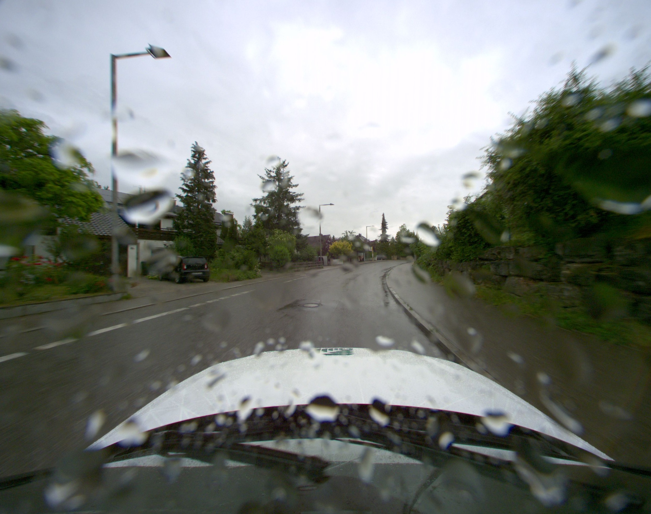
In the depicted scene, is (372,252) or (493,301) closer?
(493,301)

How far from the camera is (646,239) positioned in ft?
12.3

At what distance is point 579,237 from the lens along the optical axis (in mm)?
4939

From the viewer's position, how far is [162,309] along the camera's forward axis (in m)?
6.79

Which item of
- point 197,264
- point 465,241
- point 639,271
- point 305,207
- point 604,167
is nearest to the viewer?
point 639,271

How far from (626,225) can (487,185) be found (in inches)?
129

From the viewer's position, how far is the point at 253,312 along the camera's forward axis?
21.5 ft

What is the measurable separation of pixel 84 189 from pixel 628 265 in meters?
16.0

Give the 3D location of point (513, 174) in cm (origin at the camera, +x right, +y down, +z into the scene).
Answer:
(406, -177, 537)

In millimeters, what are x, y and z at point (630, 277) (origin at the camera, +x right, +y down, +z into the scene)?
(4769, 342, 3873)

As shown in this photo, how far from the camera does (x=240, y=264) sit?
1697 cm

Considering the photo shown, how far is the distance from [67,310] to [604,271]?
1202 cm

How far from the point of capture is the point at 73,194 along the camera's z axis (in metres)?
9.49

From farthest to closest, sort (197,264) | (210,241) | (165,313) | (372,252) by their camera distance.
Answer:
(372,252) → (210,241) → (197,264) → (165,313)

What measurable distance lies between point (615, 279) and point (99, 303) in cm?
1229

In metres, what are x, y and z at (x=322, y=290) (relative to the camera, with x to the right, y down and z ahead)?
(-0.32, 1.52, 10.84)

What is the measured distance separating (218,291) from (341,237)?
4743 cm

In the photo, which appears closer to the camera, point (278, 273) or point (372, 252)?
point (278, 273)

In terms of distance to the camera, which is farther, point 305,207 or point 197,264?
point 305,207

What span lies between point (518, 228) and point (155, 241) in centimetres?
2298

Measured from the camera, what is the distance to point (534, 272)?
5.85 metres

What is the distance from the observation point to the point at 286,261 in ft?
74.2

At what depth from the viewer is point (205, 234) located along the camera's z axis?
19.9m
